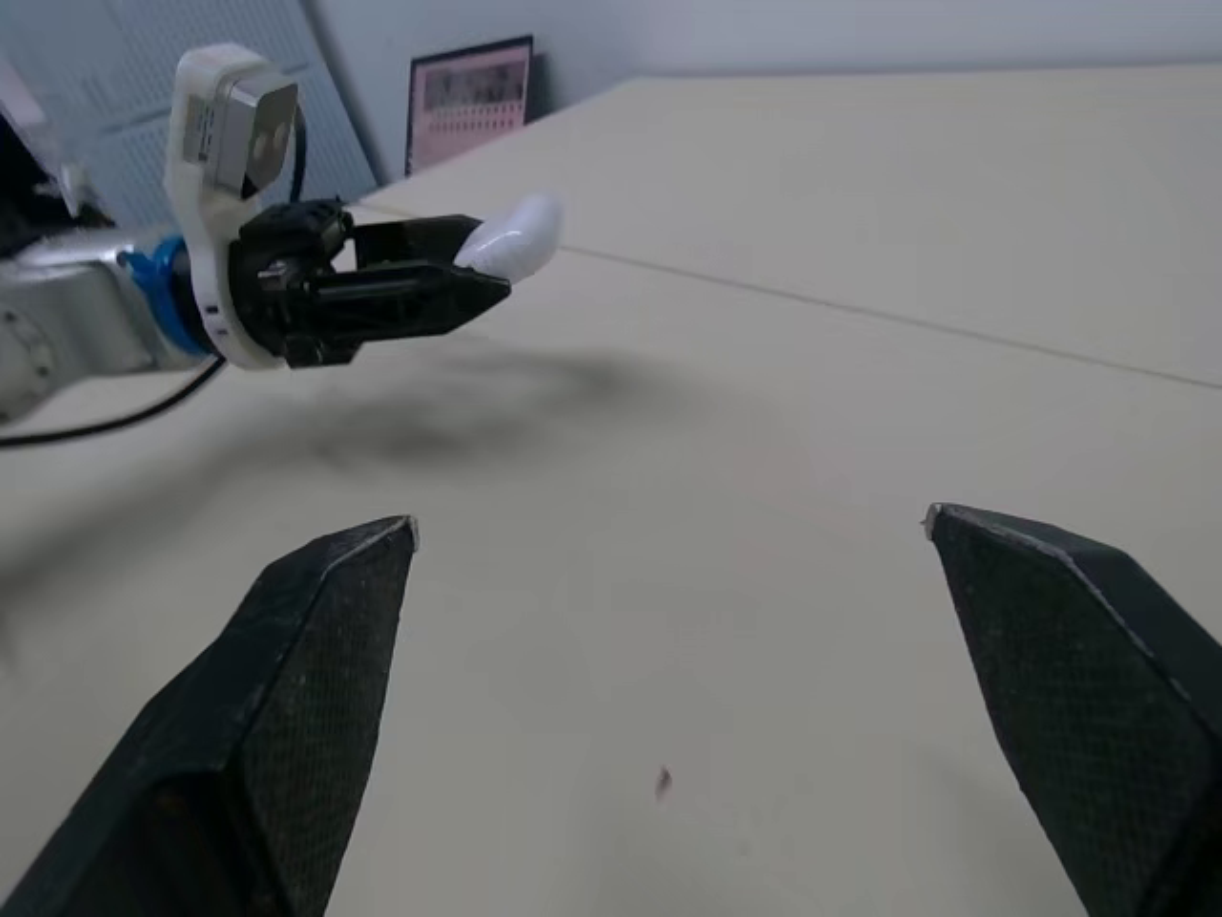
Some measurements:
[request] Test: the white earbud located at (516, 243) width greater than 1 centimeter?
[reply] yes
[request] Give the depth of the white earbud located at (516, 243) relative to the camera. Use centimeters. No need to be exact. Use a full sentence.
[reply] In camera coordinates, the white earbud located at (516, 243) has a depth of 28 centimeters.
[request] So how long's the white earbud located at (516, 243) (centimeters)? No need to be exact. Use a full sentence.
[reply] Along its longest axis, the white earbud located at (516, 243) measures 4 centimeters.
